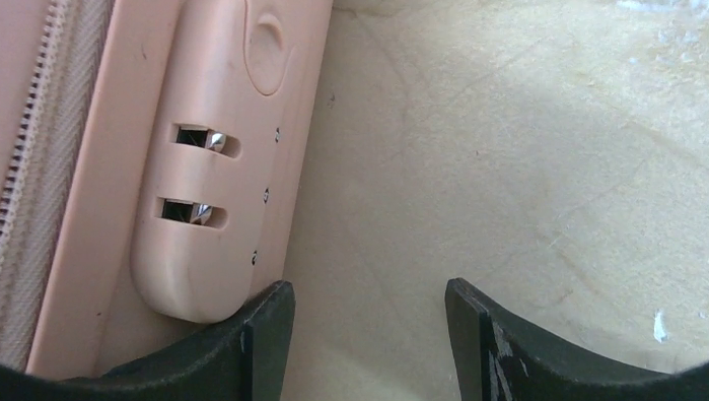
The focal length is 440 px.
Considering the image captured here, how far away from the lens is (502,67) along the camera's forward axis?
6.16 inches

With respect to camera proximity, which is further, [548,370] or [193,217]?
[193,217]

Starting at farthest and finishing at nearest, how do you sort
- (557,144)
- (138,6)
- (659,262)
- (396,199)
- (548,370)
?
(396,199) → (557,144) → (659,262) → (138,6) → (548,370)

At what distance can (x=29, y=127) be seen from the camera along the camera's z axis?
8.1cm

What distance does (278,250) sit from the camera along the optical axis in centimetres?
13.3

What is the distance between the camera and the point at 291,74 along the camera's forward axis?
120mm

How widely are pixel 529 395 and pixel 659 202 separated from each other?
8.8 centimetres

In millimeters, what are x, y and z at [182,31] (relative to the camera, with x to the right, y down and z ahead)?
(-37, -36, 98)

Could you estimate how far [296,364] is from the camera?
171mm

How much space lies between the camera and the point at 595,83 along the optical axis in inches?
5.51

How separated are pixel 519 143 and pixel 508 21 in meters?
0.047

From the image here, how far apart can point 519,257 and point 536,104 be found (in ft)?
0.172

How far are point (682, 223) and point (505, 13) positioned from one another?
9.3 centimetres

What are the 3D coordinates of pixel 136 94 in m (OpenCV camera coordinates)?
(-0.045, -0.022, 0.093)

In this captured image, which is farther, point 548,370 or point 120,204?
point 120,204

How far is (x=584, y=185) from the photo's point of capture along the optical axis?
0.135 m

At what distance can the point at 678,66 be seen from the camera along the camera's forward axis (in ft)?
0.424

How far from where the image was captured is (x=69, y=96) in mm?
84

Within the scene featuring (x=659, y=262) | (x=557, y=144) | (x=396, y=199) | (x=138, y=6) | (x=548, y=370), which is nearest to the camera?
(x=548, y=370)

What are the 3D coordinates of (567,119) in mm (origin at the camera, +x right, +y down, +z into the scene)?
(70, -27, 142)

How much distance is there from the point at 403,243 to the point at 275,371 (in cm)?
6.5

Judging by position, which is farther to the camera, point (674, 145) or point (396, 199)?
point (396, 199)
